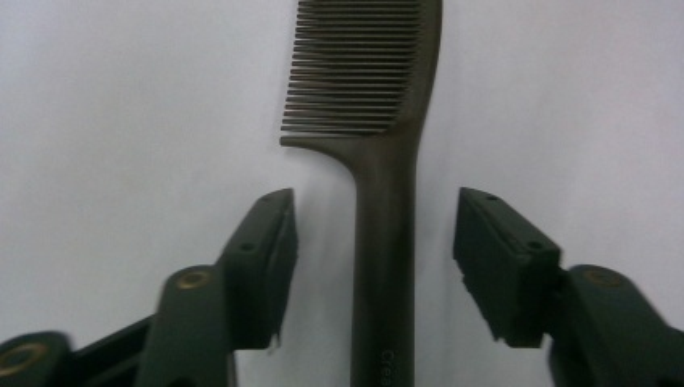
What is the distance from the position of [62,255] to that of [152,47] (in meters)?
0.080

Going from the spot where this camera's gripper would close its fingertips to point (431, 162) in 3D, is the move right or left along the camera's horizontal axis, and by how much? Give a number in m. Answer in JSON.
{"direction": "right", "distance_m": 0.023}

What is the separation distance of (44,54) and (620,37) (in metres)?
0.217

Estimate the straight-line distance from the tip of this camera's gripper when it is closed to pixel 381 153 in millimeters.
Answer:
21

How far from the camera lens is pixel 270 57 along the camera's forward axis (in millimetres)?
129

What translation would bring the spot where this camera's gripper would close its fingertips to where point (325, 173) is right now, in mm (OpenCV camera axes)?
(-16, -15, 11)

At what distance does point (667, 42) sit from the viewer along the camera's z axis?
13.6 centimetres

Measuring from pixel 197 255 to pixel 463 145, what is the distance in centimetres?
10.2

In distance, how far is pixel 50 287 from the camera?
0.117 meters

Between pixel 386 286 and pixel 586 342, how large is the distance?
54 mm

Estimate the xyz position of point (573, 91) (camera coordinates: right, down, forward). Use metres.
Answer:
(0.088, -0.039, 0.132)

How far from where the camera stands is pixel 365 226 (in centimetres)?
10.9

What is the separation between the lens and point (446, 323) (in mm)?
120

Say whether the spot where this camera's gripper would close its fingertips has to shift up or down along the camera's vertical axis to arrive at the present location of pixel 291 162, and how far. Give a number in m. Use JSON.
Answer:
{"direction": "up", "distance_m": 0.019}

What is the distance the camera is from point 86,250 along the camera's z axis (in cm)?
11.9

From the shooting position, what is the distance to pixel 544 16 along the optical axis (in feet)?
0.445

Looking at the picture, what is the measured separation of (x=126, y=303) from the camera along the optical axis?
117 mm

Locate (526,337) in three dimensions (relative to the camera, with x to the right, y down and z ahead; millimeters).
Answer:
(39, 30, 73)

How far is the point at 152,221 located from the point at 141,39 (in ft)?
0.221

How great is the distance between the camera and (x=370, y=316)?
0.101 metres

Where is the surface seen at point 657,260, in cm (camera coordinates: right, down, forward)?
(11.3, 2.4, 12.5)

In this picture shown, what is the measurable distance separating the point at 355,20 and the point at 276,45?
0.030 metres
